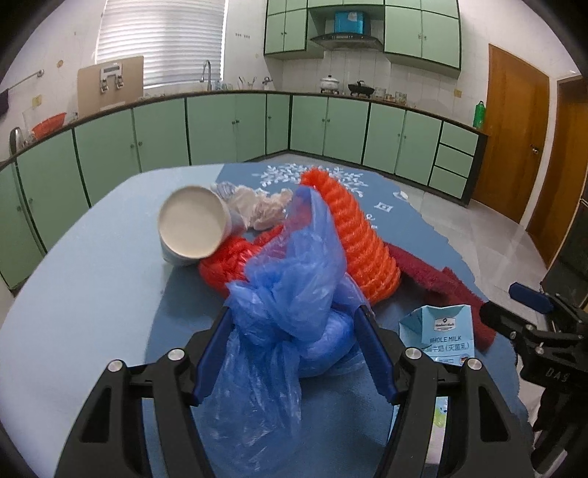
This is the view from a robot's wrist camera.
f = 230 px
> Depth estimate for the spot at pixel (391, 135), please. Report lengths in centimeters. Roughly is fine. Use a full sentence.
The distance between the lens and the spot at pixel (391, 135) is 180 centimeters.
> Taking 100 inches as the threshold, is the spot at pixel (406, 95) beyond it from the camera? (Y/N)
N
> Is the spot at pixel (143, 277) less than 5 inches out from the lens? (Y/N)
N
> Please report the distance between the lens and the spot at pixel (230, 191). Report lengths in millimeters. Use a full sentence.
The distance between the lens and the spot at pixel (230, 191) is 228 millimeters.
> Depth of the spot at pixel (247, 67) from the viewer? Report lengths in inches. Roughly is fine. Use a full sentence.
The depth of the spot at pixel (247, 67) is 78 inches.
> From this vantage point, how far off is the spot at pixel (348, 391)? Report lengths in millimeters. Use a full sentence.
Measured from the camera, the spot at pixel (348, 391) is 116 millimeters away.
